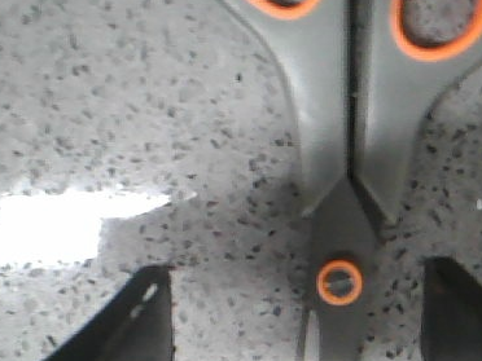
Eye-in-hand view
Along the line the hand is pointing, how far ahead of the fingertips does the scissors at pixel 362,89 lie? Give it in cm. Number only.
4.1

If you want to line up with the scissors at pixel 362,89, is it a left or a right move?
right

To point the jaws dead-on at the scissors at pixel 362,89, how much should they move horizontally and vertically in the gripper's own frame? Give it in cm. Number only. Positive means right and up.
[1.5, 3.0]

